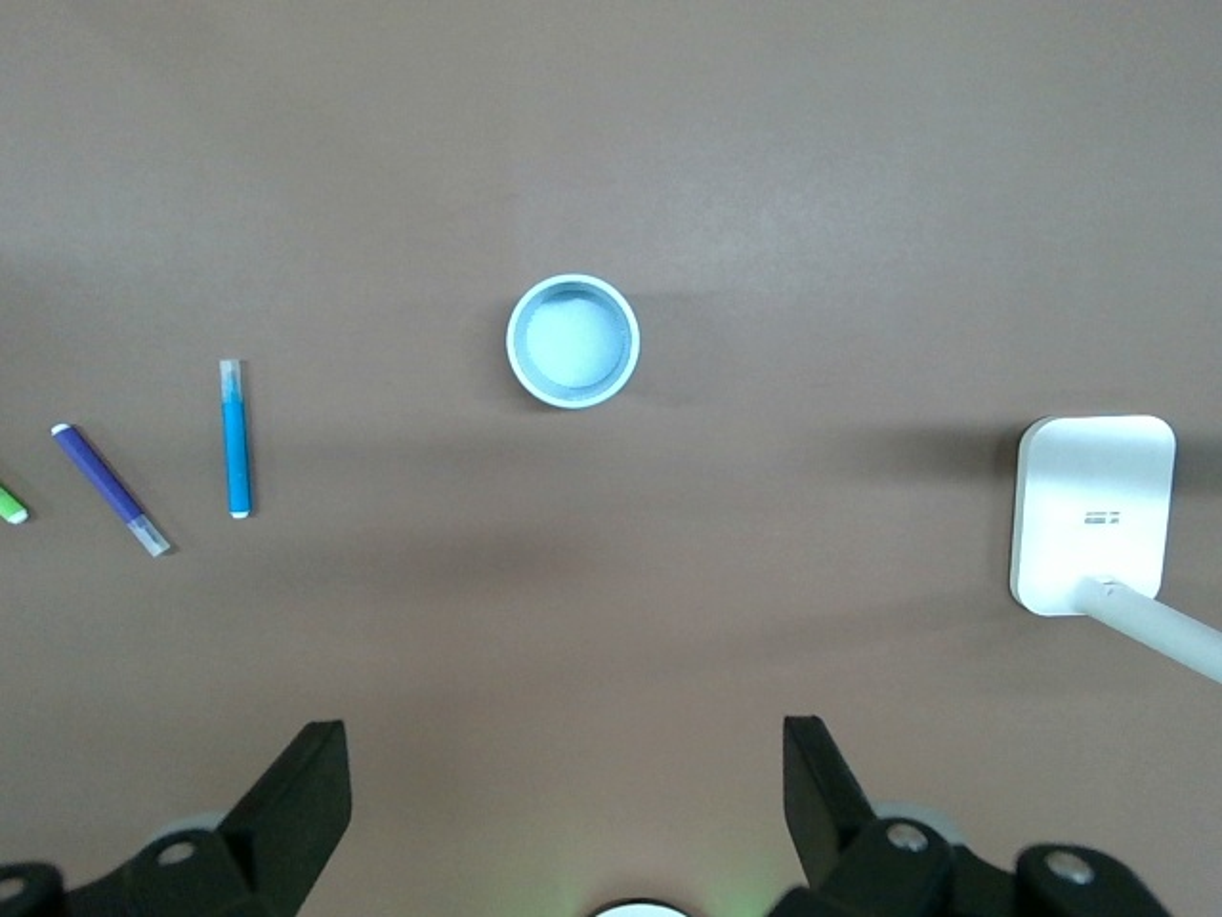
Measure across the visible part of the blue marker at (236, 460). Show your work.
Physical span ≈ 13.1 cm
Edges: (229, 359), (240, 517)
Span in pixels = √((240 - 229)² + (517 - 359)²) = 158 px
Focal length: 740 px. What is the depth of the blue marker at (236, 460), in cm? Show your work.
Distance = focal length × physical span / span in pixels = 740 × 13.1 / 158 = 61.4 cm
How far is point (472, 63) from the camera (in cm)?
55.7
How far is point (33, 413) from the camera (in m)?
0.610
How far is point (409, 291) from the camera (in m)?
0.589
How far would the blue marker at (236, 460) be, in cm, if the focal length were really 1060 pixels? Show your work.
Distance = focal length × physical span / span in pixels = 1060 × 13.1 / 158 = 87.9 cm
